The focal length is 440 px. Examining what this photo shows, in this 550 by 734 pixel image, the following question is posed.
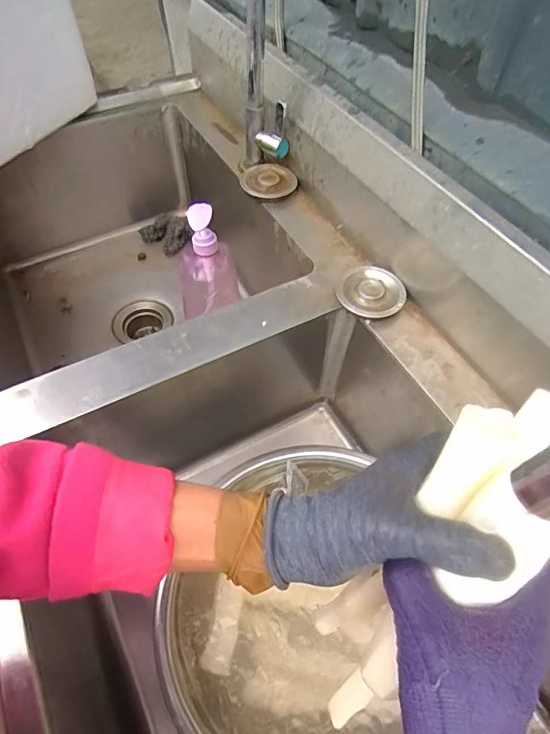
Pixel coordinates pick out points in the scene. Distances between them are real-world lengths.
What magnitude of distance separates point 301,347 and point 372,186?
0.214 meters

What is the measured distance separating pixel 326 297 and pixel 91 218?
0.621 meters

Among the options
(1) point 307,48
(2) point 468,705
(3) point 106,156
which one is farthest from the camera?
(3) point 106,156

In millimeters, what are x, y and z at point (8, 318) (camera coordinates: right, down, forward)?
(-469, -85, 769)

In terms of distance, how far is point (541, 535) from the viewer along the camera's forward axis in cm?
20.6

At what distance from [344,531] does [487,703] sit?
93mm

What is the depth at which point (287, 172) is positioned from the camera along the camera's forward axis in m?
0.666

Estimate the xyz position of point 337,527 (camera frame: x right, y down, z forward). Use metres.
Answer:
(0.035, 0.088, 0.241)

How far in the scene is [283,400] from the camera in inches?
26.59

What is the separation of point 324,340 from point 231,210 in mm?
598

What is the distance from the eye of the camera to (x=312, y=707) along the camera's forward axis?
440mm

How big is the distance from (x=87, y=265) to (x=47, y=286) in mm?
86

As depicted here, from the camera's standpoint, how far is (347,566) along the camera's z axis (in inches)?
9.50

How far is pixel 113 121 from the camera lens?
761mm

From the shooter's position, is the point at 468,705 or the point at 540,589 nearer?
the point at 468,705

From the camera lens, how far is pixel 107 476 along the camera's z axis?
0.265 metres

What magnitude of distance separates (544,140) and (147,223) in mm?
722

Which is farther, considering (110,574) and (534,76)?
(534,76)

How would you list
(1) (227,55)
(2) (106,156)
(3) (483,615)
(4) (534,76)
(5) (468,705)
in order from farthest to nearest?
(2) (106,156) > (1) (227,55) > (4) (534,76) > (3) (483,615) > (5) (468,705)

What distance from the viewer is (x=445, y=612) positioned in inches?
8.43

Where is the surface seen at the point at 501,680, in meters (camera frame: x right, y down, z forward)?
(0.102, 0.141, 0.196)

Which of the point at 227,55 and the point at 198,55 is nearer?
the point at 227,55

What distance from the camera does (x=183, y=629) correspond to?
1.555 feet
